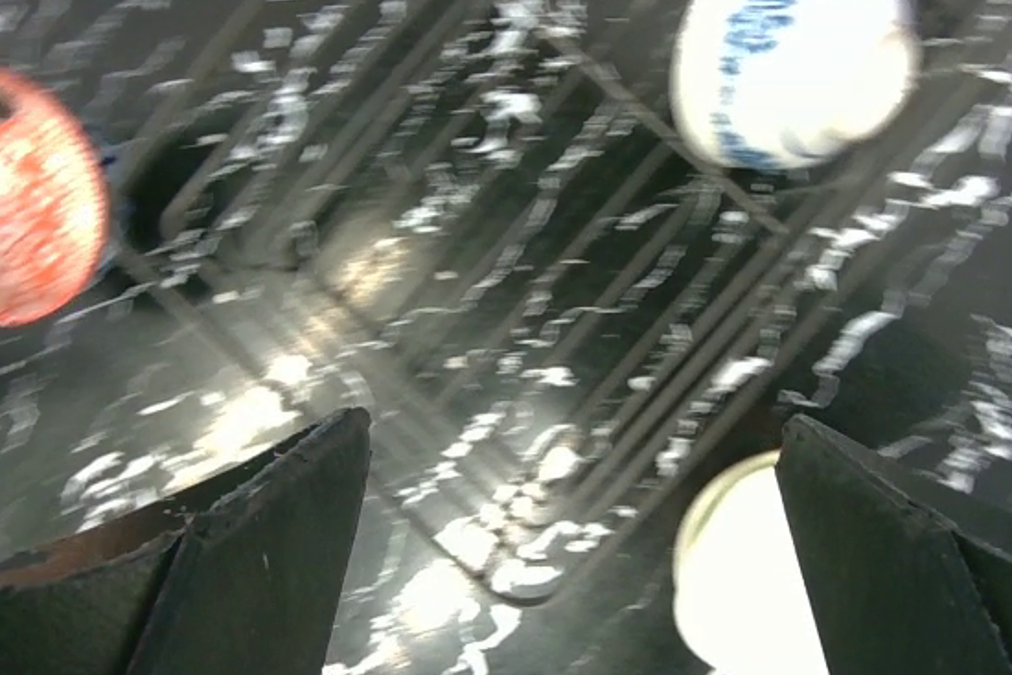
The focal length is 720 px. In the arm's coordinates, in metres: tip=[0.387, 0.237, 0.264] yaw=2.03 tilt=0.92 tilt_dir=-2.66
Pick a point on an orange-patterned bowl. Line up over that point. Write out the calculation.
Orange-patterned bowl: at (43, 190)
Going straight down, the gripper lands at: (589, 394)
Offset right in the image ≈ -0.265 m
Offset up in the image ≈ 0.103 m
Image right, in the arm's axes = (cos(yaw), sin(yaw)) = (cos(2.03), sin(2.03)) = (-0.443, 0.896)
Image up, in the arm's axes = (-sin(yaw), cos(yaw)) = (-0.896, -0.443)
Move = offset right * image right + offset up * image up = -0.265 * (-0.443, 0.896) + 0.103 * (-0.896, -0.443) = (0.025, -0.283) m
Goal = tip + move = (0.387, 0.237) + (0.025, -0.283) = (0.412, -0.046) m
Distance to move = sqrt(0.025^2 + (-0.283)^2) = 0.284 m
Already lined up (within 0.02 m)? 0.284 >= 0.02, so no
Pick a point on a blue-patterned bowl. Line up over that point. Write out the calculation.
Blue-patterned bowl: at (795, 67)
Going straight down, the gripper lands at: (589, 394)
Offset right in the image ≈ 0.087 m
Offset up in the image ≈ 0.135 m
Image right, in the arm's axes = (cos(yaw), sin(yaw)) = (cos(2.03), sin(2.03)) = (-0.443, 0.896)
Image up, in the arm's axes = (-sin(yaw), cos(yaw)) = (-0.896, -0.443)
Move = offset right * image right + offset up * image up = 0.087 * (-0.443, 0.896) + 0.135 * (-0.896, -0.443) = (-0.160, 0.018) m
Goal = tip + move = (0.387, 0.237) + (-0.160, 0.018) = (0.227, 0.255) m
Distance to move = sqrt((-0.160)^2 + 0.018^2) = 0.161 m
Already lined up (within 0.02 m)? 0.161 >= 0.02, so no
